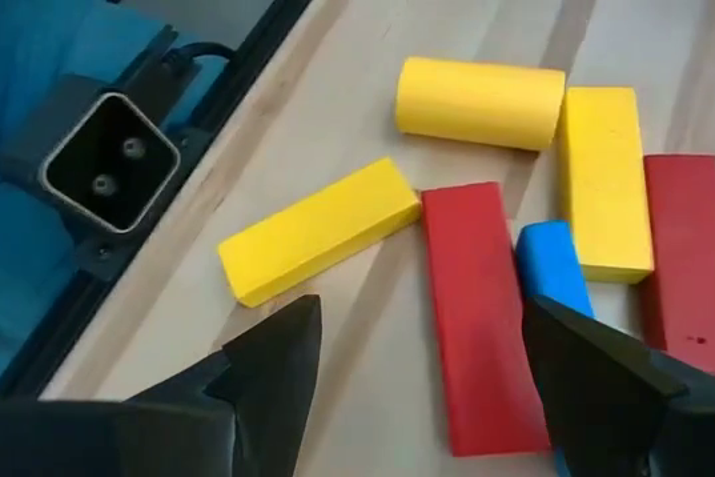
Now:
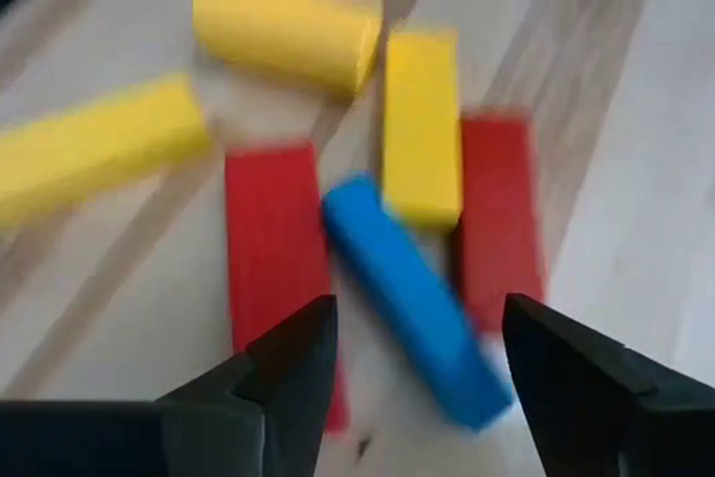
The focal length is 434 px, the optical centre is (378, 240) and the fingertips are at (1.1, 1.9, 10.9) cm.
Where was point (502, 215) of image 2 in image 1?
[700, 255]
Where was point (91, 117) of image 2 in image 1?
[320, 204]
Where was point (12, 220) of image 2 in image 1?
[270, 297]
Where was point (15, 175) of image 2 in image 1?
[272, 259]
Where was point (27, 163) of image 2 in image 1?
[278, 248]
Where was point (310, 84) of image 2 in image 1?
[498, 148]
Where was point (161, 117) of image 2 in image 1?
[380, 197]
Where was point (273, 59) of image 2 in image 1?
[465, 130]
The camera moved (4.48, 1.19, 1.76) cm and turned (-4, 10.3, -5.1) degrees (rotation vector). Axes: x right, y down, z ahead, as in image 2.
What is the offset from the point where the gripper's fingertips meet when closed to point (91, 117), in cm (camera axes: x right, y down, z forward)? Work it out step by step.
Match in image 1: (320, 204)
Lens distortion: small
Corrected for the turn = (320, 204) rotated by (4, -10.3, 5.1) degrees = (242, 162)
Shift in x = 242 − 91 = 151 px
Pixels from centre = 242 − 378 = -136 px
Depth = (focal length × move right − pixels from centre × move ahead) ÷ shift = (434 × 4.48 − (-136) × 1.76) ÷ 151 = (1944.32 − (-239.36)) ÷ 151 = 2183.68 ÷ 151 = 14.5 cm
Right of the camera ≈ -9.8 cm
Down from the camera ≈ -4.1 cm
From the fingertips = (right, down, depth) − fingertips = (-9.8, -4.1, 14.5) − (1.1, 1.9, 10.9) = (-10.9, -6.0, 3.6) cm
Between the fingers? no
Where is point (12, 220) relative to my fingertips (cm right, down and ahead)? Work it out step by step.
Match in image 1: (270, 297)
Lens distortion: small
Corrected for the turn = (270, 297) rotated by (4, -10.3, 5.1) degrees = (180, 255)
Shift in x = 180 − 12 = 168 px
Pixels from centre = 180 − 378 = -198 px
Depth = (focal length × move right − pixels from centre × move ahead) ÷ shift = (434 × 4.48 − (-198) × 1.76) ÷ 168 = (1944.32 − (-348.48)) ÷ 168 = 2292.8 ÷ 168 = 13.6 cm
Right of the camera ≈ -11.7 cm
Down from the camera ≈ -0.7 cm
From the fingertips = (right, down, depth) − fingertips = (-11.7, -0.7, 13.6) − (1.1, 1.9, 10.9) = (-12.8, -2.6, 2.7) cm
Between the fingers? no
